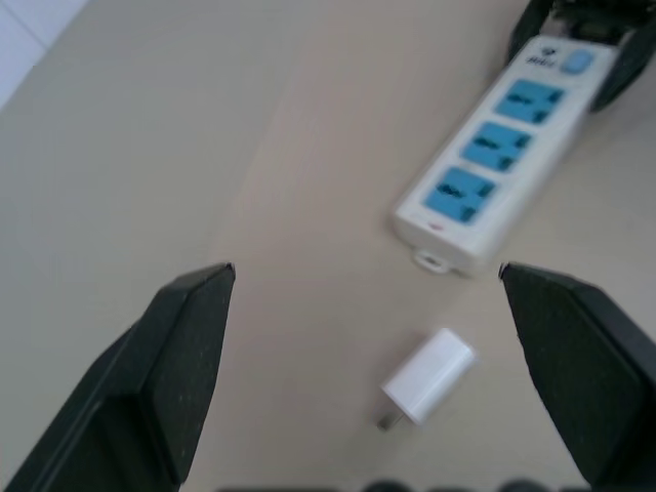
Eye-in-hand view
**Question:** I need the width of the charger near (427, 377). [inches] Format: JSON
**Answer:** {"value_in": 1.0}

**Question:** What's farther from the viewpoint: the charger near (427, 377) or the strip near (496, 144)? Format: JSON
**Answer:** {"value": "strip"}

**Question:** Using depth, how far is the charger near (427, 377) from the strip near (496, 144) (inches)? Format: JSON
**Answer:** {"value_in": 6.0}

